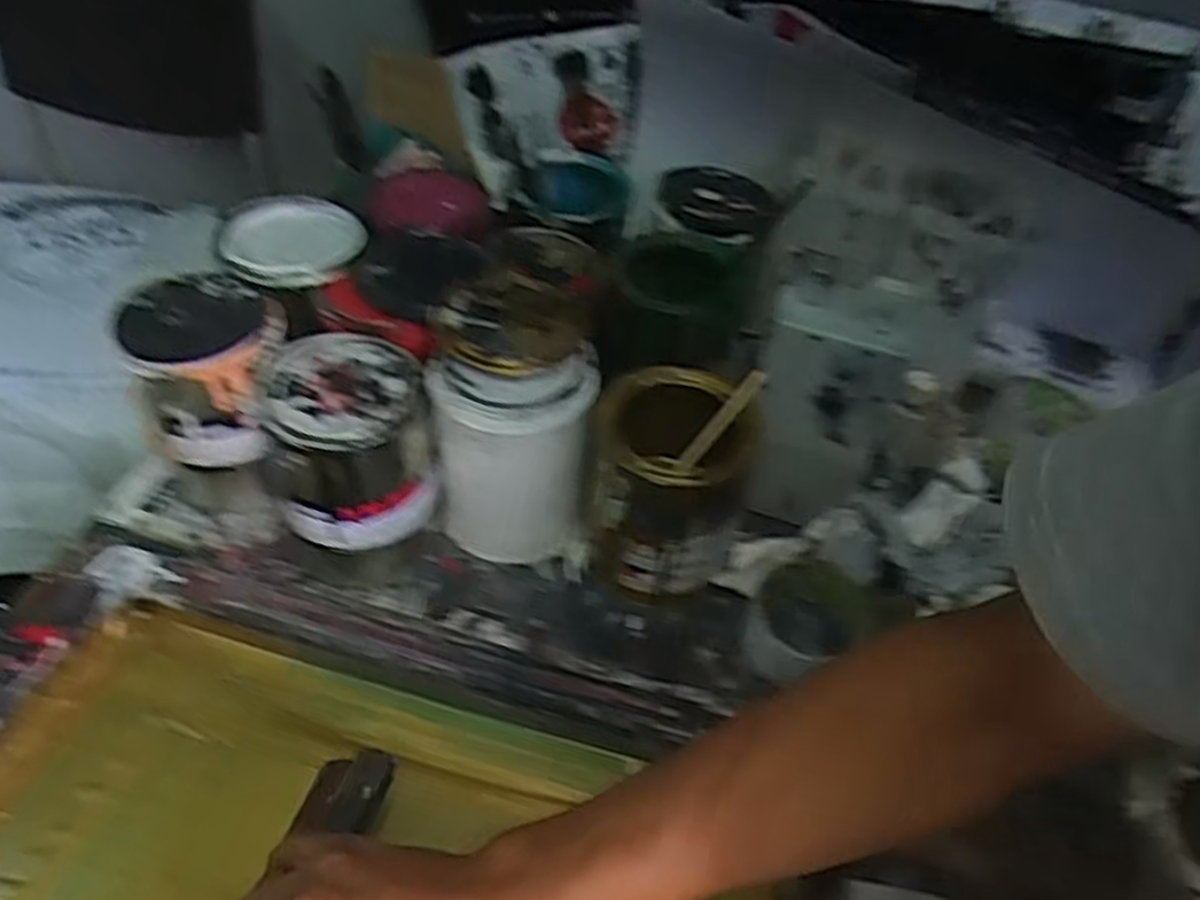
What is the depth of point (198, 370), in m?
0.60
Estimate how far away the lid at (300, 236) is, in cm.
68.3
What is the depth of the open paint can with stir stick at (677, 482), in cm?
63.6
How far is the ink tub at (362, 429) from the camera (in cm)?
61.5
